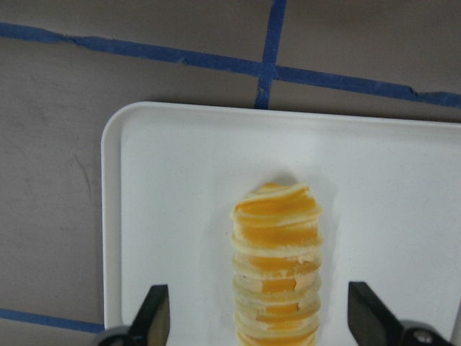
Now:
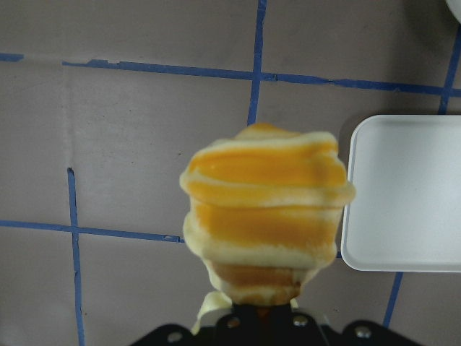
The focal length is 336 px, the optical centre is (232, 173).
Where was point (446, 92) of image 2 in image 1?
[267, 71]
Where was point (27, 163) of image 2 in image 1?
out of view
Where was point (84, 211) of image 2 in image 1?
out of view
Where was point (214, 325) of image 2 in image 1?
on the gripper
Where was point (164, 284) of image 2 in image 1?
out of view
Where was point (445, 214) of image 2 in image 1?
hidden
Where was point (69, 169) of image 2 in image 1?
out of view
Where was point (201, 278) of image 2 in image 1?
out of view
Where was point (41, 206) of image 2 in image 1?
out of view
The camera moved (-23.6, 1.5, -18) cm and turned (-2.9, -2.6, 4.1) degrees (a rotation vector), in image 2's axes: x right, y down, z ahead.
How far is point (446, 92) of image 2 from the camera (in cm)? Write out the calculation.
Match in image 1: (267, 71)
Lens distortion: small
Without the rotation = (267, 71) rotated by (2.9, 2.6, -4.1) degrees = (275, 49)
Parallax in x = 275 − 446 = -171 px
Pixels from centre = 275 − 232 = 43 px
Depth = (focal length × move right − pixels from centre × move ahead) / parallax = (336 × (-23.6) − 43 × (-18)) / (-171) = (-7929.6 − (-774)) / (-171) = -7155.6 / (-171) = 41.8 cm
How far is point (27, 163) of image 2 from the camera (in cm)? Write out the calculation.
Match in image 1: out of view, so can't triangulate
Depth by eye ≈ 47.1 cm
